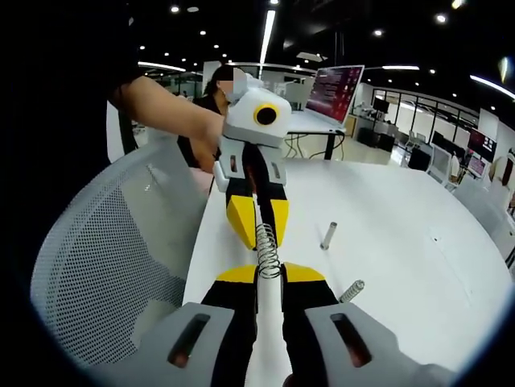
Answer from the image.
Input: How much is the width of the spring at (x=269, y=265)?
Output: 0.6 in
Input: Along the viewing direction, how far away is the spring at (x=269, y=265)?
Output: 4.7 in
